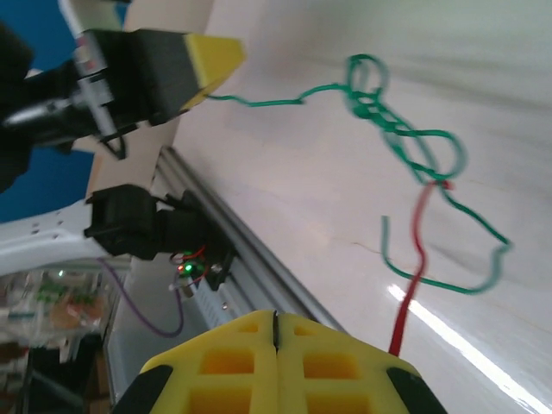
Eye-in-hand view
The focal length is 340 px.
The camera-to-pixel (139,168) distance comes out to 29.0 inches.
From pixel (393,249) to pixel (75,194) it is 26.2 inches.
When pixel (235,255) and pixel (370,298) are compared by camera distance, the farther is pixel (235,255).
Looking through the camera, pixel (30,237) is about 15.8 inches away.
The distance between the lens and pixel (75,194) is 27.2 inches.
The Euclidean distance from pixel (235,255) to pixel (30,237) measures 9.6 inches.
